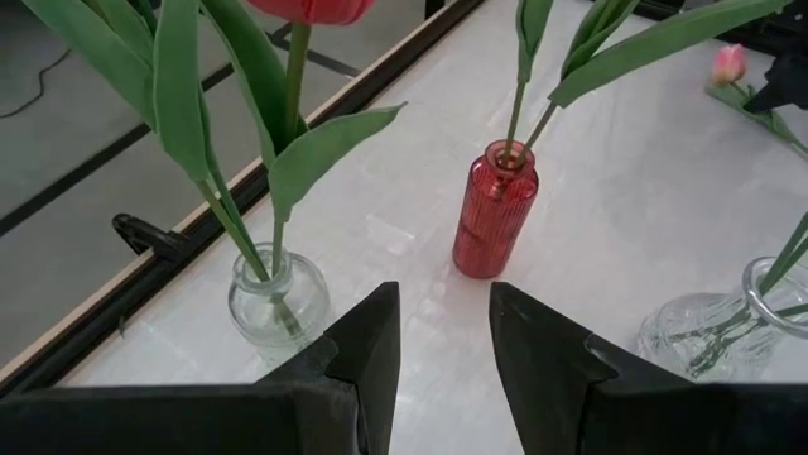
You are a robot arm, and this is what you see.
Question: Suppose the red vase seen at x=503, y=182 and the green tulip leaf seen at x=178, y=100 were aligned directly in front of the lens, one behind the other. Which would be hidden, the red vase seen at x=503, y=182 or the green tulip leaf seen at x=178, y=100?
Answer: The red vase.

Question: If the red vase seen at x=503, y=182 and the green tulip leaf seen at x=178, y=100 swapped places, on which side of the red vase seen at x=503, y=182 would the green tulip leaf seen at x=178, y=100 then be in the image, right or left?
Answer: Right.

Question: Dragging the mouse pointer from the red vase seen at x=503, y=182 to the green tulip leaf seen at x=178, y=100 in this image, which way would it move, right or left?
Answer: Left.

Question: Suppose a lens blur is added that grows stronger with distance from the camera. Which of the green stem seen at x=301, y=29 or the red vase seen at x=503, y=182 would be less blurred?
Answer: The green stem.

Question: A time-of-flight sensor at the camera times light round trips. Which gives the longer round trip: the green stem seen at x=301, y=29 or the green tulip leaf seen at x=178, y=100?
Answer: The green tulip leaf.

